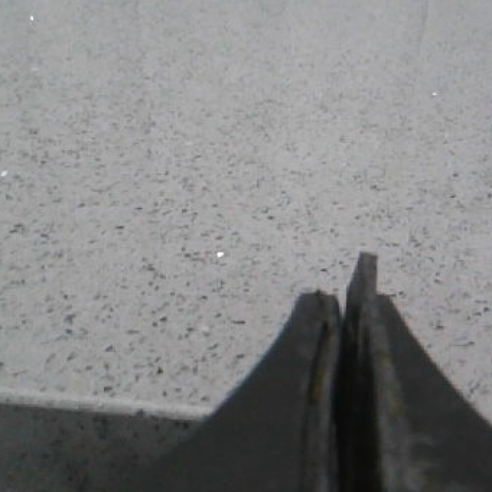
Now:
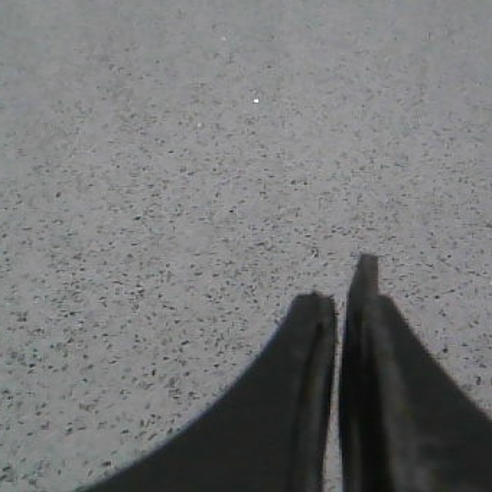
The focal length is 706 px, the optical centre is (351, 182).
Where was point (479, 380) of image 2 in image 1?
[490, 193]
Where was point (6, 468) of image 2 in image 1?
[14, 223]
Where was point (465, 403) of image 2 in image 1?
on the gripper
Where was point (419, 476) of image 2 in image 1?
on the gripper
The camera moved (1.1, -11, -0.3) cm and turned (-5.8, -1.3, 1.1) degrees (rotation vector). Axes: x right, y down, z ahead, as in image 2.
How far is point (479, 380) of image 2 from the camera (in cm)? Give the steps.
Same point in image 1: (490, 193)
Lens distortion: small
Without the rotation = (490, 193) rotated by (5.8, 1.3, -1.1) degrees = (507, 118)
Disparity in y = 118 - 380 = -262 px
Pixels from centre = 118 - 182 = -64 px
Depth = (focal length * move down - pixels from centre * move ahead) / disparity = (706 * (-11) - (-64) * (-0.3)) / (-262) = (-7766 - 19.2) / (-262) = -7785.2 / (-262) = 29.7 cm
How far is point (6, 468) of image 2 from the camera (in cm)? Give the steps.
Same point in image 1: (14, 223)
Lens distortion: small
Without the rotation = (14, 223) rotated by (5.8, 1.3, -1.1) degrees = (34, 158)
Disparity in y = 158 - 468 = -310 px
Pixels from centre = 158 - 182 = -24 px
Depth = (focal length * move down - pixels from centre * move ahead) / disparity = (706 * (-11) - (-24) * (-0.3)) / (-310) = (-7766 - 7.2) / (-310) = -7773.2 / (-310) = 25.1 cm
